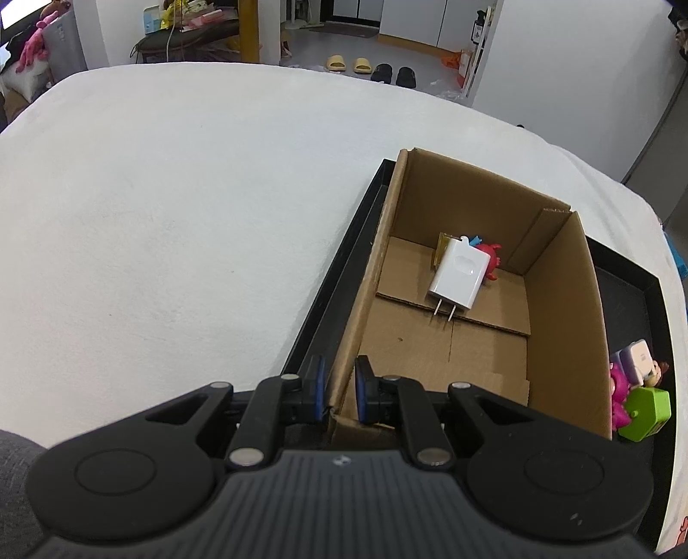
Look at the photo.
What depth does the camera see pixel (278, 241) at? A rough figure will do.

11 in

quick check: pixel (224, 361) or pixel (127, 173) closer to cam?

pixel (224, 361)

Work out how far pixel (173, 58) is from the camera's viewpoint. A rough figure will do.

38 in

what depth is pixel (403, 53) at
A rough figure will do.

72 in

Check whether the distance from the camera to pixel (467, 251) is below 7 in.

no

